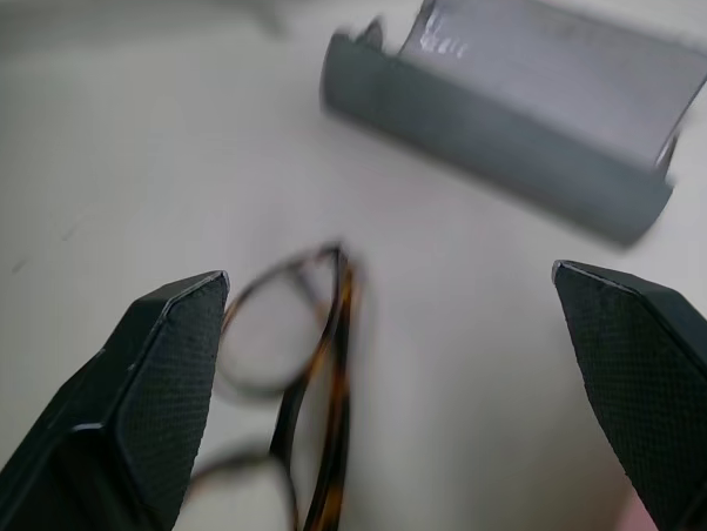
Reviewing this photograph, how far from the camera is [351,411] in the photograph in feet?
0.47

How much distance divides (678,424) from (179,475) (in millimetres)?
73

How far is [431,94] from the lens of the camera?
0.644ft

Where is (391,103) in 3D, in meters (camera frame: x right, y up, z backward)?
(0.017, 0.072, -0.207)

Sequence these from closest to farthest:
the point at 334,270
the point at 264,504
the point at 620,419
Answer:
1. the point at 620,419
2. the point at 264,504
3. the point at 334,270

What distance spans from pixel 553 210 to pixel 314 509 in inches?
5.98

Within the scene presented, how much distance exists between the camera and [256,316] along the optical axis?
0.533 ft

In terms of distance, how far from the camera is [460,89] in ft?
0.62

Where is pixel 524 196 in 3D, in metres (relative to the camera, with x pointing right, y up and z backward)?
(0.075, 0.030, -0.203)

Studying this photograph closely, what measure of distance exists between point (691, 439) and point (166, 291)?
81 mm

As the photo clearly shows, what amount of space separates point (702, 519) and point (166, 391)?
76 mm

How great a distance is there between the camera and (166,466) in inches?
2.63

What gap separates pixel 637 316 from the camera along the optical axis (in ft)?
0.24

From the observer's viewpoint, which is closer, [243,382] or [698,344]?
[698,344]

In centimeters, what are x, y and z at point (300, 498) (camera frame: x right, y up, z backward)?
(-1.5, -6.5, -12.9)

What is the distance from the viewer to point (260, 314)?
163mm

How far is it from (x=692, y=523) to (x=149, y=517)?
0.07 metres

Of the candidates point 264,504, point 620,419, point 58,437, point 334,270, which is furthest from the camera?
point 334,270

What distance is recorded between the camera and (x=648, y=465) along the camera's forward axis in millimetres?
70

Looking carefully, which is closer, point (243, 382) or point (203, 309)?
point (203, 309)

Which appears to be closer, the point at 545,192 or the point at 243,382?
the point at 243,382

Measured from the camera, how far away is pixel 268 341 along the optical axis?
0.16m

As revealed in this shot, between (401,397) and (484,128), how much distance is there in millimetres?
117
